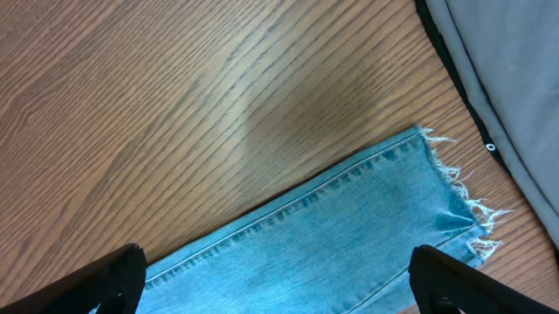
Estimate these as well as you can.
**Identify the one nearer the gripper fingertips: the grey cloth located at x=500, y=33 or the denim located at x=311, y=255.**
The denim.

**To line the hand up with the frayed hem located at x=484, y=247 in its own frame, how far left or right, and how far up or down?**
Right 0.213 m and down 0.135 m.

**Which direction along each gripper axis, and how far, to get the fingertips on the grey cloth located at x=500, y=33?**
Right 0.181 m, up 0.067 m and forward 0.180 m.

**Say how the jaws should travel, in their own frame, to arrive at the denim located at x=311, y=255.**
Right 0.035 m, down 0.149 m and forward 0.157 m.

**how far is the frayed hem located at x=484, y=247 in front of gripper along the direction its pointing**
0.154 m.

